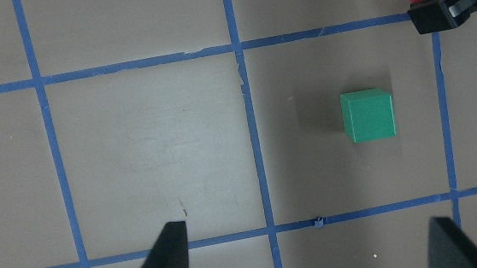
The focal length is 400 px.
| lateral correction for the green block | Right |
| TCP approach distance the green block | 28.2 cm |
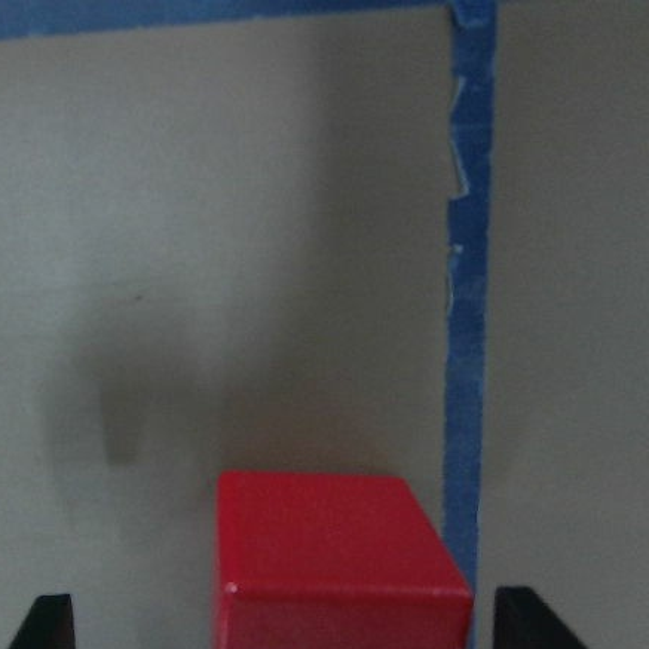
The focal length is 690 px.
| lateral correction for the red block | Right |
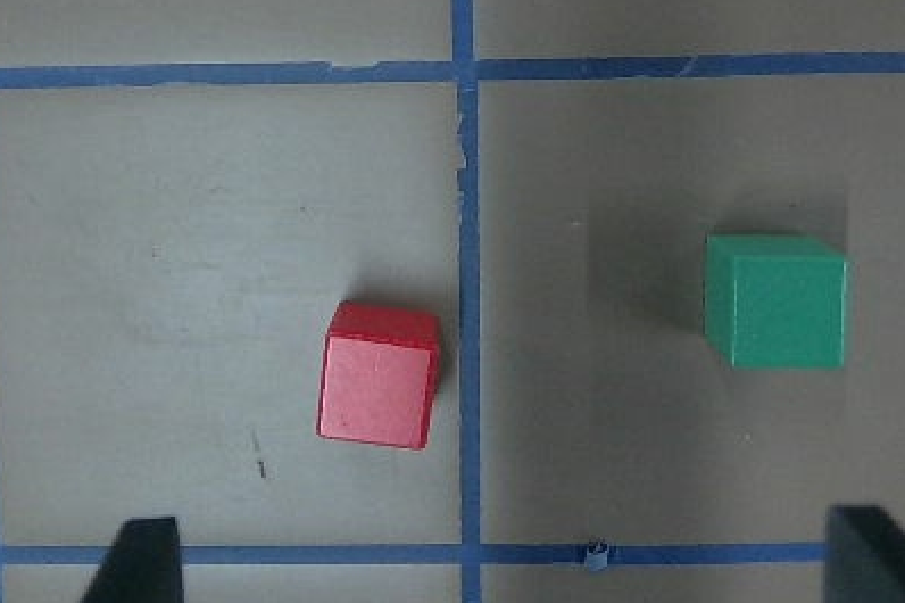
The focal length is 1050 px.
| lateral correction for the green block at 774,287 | Right |
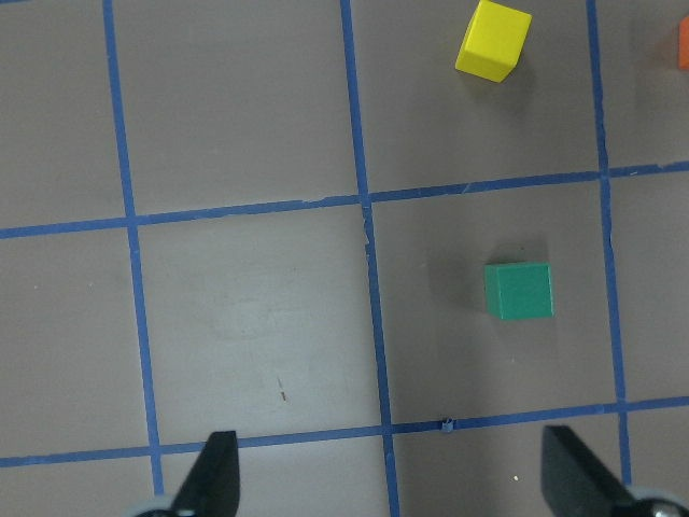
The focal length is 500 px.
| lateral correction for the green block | Right |
